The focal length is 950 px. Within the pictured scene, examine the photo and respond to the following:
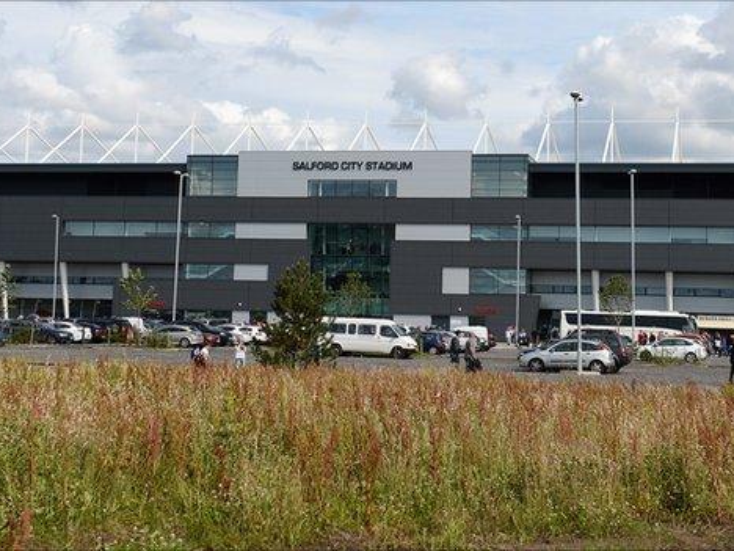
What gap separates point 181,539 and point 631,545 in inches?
154

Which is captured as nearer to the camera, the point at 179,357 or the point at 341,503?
the point at 341,503

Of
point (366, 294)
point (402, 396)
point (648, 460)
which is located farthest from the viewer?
point (366, 294)

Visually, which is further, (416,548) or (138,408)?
(138,408)

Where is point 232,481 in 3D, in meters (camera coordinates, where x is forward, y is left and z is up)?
(8.89, 1.25, -1.91)

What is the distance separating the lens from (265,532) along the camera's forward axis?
8.21 metres

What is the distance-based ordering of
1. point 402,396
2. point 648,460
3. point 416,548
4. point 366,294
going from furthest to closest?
point 366,294 > point 402,396 > point 648,460 > point 416,548

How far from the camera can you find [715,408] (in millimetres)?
13529

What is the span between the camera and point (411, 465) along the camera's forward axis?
31.4 feet

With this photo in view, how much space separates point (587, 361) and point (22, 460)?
34925 millimetres

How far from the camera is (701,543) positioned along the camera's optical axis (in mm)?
8513

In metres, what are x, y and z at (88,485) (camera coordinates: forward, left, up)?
(8.93, 2.60, -1.96)

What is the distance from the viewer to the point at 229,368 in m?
15.9

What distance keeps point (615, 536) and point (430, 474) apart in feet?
6.22

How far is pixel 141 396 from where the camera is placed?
1167cm

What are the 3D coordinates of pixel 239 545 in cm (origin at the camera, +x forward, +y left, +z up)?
(801, 107, -226)

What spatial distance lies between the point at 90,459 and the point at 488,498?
12.8 feet

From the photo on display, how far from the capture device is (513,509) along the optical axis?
909 cm

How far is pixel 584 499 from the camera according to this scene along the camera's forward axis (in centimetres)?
906

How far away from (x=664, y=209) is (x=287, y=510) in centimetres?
7607

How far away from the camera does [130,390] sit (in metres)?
12.5

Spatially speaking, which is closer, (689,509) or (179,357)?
(689,509)

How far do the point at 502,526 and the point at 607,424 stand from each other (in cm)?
340
